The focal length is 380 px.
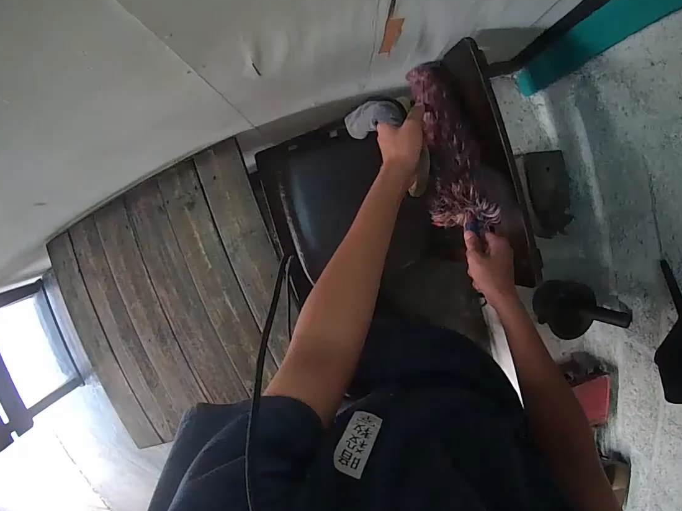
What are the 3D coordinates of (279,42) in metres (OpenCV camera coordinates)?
(-0.086, -0.275, 0.434)

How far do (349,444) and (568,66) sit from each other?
853mm

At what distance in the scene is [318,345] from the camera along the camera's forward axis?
1.124 ft

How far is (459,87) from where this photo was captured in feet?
2.065

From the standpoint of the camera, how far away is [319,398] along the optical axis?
1.031 feet

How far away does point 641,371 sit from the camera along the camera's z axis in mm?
688

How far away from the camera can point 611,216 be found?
2.356 feet

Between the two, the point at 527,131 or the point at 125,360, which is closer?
the point at 125,360

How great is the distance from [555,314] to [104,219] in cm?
115.5

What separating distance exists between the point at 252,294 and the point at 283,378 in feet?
1.629

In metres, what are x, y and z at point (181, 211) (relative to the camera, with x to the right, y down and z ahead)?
(-0.352, -0.097, 0.779)

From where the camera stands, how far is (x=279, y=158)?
99.3 centimetres

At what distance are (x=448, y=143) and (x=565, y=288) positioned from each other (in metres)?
0.575

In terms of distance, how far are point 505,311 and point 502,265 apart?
0.067m

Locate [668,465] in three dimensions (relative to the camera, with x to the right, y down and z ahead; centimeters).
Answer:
(79.9, 52.7, 56.7)

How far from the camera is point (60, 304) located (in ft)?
3.645

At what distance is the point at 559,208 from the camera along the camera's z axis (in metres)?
0.826

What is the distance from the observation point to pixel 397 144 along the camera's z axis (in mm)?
482

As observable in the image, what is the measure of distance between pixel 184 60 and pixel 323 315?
0.332 m
